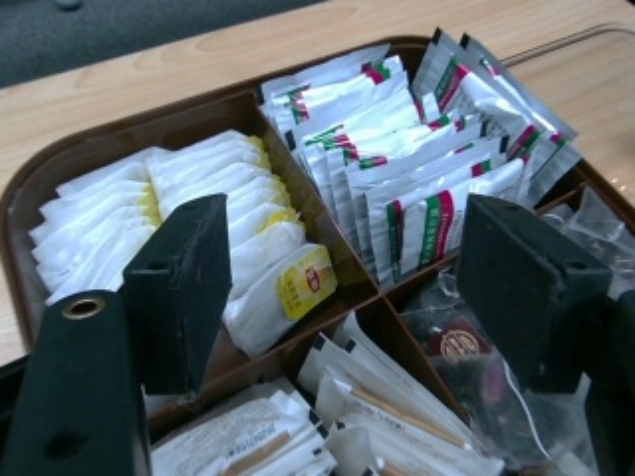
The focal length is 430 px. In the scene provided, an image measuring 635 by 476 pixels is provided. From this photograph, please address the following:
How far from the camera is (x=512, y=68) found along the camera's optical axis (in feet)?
1.13

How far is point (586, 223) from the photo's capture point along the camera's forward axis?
197 millimetres

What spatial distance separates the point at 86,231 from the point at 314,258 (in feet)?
0.34

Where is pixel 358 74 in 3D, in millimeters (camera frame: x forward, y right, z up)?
(245, 23, 94)

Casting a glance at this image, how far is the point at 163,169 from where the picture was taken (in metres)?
0.21

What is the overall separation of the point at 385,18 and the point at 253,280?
10.86 inches

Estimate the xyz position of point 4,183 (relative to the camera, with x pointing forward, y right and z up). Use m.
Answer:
(0.248, -0.184, 0.032)

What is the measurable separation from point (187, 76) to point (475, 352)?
10.35 inches

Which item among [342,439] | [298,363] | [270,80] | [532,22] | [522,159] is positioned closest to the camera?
[342,439]

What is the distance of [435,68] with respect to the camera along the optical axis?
0.784 ft

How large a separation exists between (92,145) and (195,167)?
0.05 m

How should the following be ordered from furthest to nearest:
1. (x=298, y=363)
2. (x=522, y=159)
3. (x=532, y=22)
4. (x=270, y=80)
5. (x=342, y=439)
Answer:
(x=532, y=22) > (x=270, y=80) > (x=522, y=159) > (x=298, y=363) > (x=342, y=439)

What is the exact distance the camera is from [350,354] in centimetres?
16.7

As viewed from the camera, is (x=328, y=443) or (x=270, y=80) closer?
(x=328, y=443)

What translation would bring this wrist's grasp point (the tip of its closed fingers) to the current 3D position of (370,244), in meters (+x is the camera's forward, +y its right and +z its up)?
(0.099, 0.016, 0.003)

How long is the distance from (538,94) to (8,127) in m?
0.37

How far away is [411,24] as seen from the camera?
1.187 feet

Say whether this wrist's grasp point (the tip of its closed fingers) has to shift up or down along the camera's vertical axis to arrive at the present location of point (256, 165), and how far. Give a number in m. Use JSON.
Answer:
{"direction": "up", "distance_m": 0.045}

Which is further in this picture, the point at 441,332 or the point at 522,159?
the point at 522,159

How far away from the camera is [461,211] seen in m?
0.19

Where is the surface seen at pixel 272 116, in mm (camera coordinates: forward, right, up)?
(221, -23, 63)

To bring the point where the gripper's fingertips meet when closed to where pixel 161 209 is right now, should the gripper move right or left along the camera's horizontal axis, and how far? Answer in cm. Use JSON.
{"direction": "left", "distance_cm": 8.4}

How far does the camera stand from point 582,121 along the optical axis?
31.9cm

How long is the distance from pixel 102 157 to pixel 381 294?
0.15 m

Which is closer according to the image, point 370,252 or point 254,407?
point 254,407

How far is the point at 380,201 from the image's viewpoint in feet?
0.64

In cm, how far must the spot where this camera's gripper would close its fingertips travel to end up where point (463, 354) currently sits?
8.6
